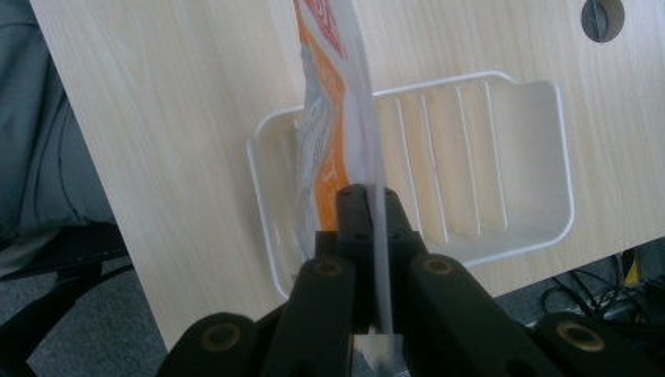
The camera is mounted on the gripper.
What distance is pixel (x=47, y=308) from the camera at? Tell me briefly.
16.6 inches, roughly.

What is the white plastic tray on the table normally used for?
Holding or storing small items

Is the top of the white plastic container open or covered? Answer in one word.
Open

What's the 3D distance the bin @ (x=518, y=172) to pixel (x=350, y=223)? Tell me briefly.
Approximately 10.3 inches.

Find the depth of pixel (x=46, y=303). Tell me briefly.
It's about 16.9 inches away.

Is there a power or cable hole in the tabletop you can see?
Yes, there is a round hole near the top right of the table.

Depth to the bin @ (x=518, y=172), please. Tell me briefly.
It's roughly 11.7 inches from the lens.

